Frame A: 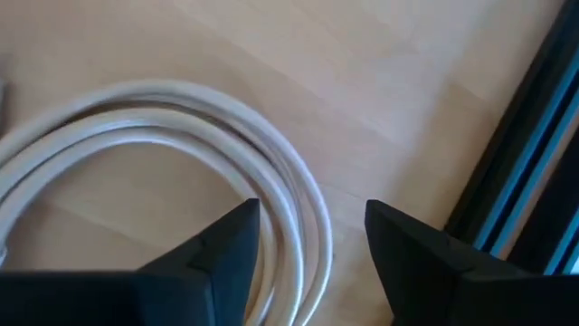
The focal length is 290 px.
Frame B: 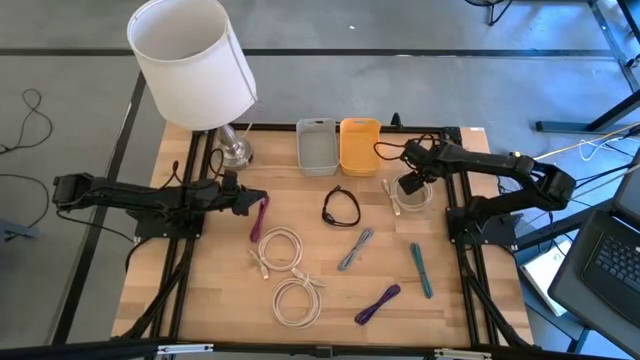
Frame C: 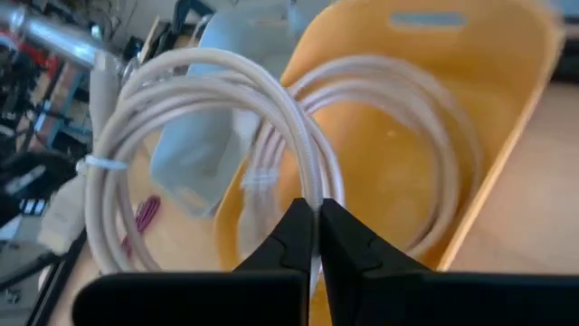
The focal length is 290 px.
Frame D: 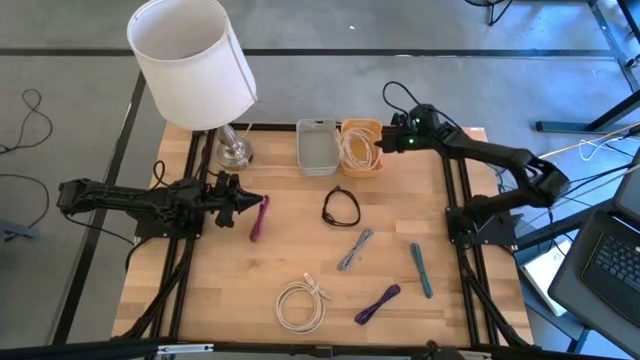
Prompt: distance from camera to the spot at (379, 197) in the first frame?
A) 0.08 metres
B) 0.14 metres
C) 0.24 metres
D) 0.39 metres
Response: B

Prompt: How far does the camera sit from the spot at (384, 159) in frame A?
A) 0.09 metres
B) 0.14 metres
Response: B

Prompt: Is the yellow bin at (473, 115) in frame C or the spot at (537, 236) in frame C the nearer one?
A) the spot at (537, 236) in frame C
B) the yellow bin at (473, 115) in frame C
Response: A

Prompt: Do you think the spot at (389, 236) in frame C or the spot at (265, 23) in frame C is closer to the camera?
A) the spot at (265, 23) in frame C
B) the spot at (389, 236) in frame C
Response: B

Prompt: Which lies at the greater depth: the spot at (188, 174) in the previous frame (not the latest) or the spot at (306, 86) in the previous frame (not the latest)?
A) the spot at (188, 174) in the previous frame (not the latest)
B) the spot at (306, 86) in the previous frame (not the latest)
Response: A

